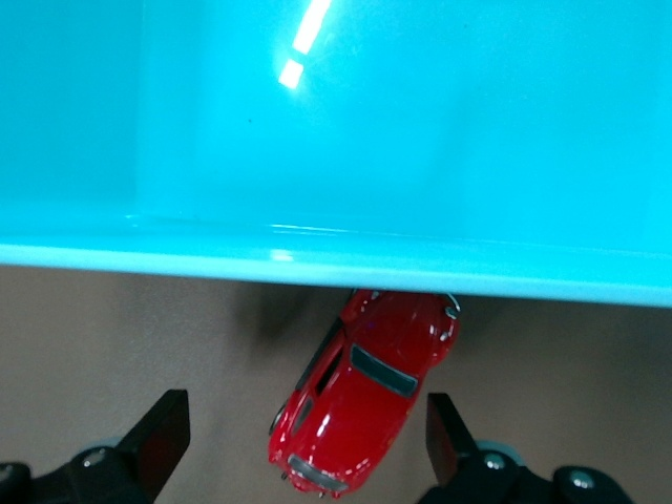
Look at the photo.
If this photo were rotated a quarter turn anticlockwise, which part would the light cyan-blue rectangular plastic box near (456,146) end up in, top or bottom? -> Top
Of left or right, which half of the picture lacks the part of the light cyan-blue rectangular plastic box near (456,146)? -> Left
